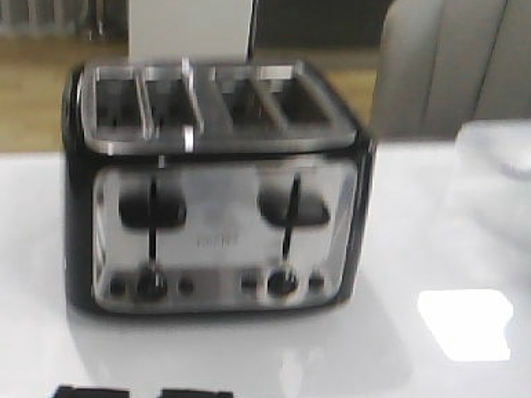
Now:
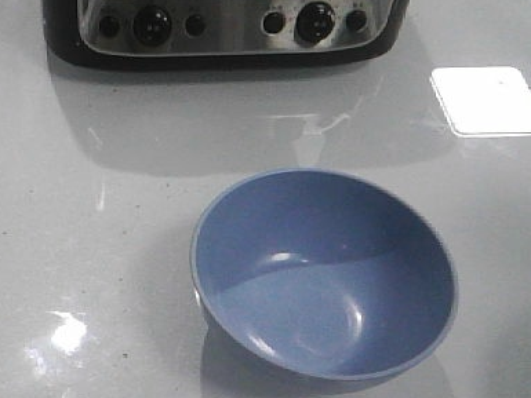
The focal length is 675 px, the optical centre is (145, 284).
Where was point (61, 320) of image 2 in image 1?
out of view
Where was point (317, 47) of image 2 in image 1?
[287, 303]
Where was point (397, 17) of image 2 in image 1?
[349, 280]
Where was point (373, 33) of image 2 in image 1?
[330, 293]
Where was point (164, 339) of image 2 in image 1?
out of view
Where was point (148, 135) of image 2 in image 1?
[150, 373]
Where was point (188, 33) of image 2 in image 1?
[180, 294]
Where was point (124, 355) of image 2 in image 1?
out of view
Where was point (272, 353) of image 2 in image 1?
out of view
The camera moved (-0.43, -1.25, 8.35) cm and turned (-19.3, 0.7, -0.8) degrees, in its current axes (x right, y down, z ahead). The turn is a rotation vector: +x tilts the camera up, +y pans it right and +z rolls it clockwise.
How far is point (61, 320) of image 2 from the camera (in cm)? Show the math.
In image 1: out of view, so can't triangulate
Estimated depth ~ 38.7 cm
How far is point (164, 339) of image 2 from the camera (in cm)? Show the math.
In image 1: out of view, so can't triangulate
Estimated depth ~ 38.2 cm
